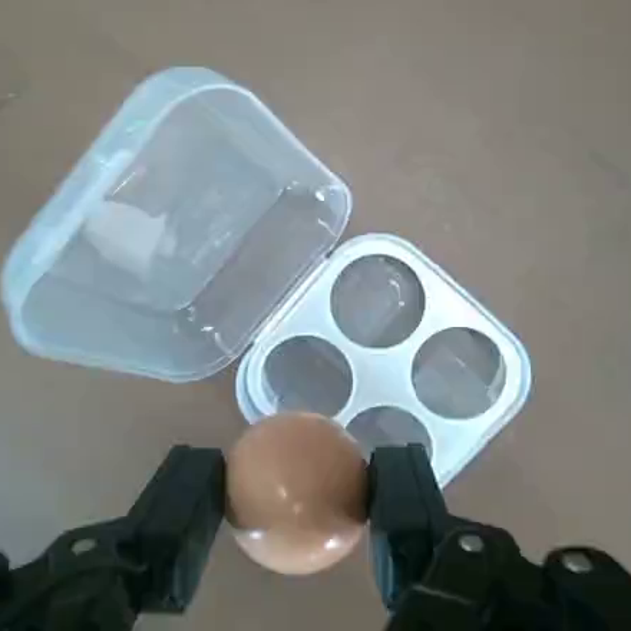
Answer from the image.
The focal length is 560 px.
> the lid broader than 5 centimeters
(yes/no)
Yes
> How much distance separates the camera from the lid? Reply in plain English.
From where the picture was taken, the lid is about 20.8 centimeters away.
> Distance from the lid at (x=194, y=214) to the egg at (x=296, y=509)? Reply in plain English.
The egg at (x=296, y=509) and the lid at (x=194, y=214) are 12.2 centimeters apart.
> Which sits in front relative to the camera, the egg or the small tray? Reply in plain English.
Between the egg and the small tray, the one closer to the camera is the egg.
